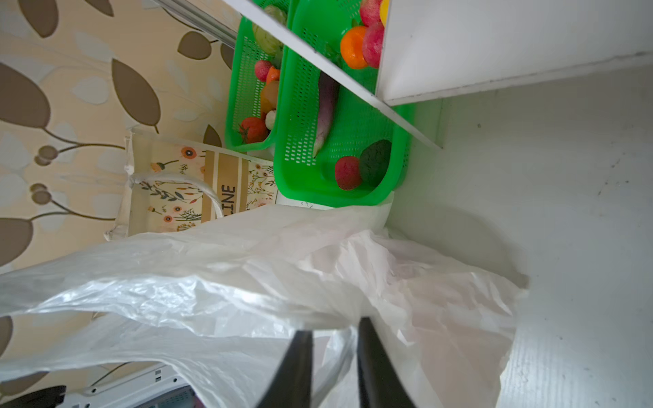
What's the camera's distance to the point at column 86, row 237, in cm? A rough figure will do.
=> 54 centimetres
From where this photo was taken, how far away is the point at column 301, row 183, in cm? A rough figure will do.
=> 44 centimetres
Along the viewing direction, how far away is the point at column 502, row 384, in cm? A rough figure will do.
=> 26 centimetres
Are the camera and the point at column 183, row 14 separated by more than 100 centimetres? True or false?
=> false
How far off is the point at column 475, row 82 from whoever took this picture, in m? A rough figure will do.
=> 0.16 metres
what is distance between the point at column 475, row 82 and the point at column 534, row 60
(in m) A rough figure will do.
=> 0.03 metres
